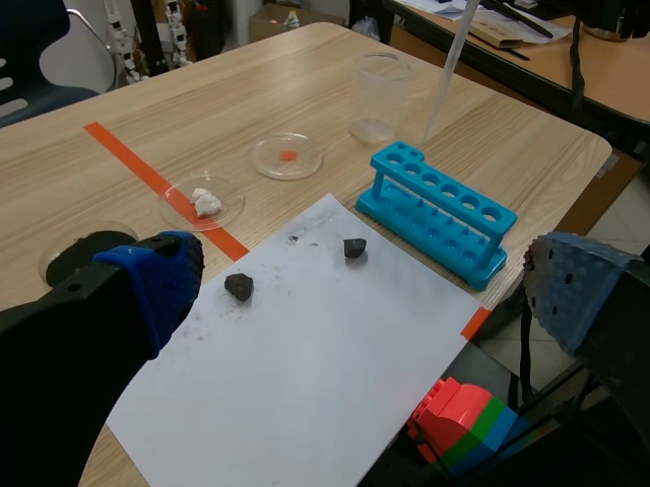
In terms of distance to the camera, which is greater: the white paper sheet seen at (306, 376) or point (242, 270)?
Point (242, 270).
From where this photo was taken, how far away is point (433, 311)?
14.9 inches.
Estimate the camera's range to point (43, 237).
15.8 inches.
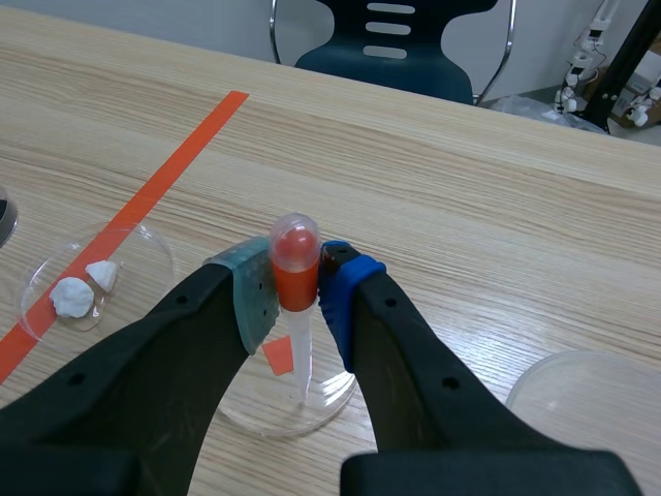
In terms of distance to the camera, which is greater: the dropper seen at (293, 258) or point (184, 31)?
Point (184, 31).
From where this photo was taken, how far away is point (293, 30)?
40.3 inches.
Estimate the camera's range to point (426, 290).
10.4 inches.
